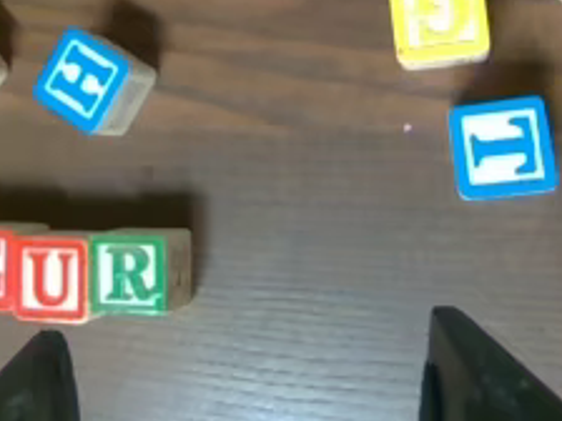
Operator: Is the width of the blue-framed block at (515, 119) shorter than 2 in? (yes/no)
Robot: Yes.
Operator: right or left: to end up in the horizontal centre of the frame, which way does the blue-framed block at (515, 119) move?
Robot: Left.
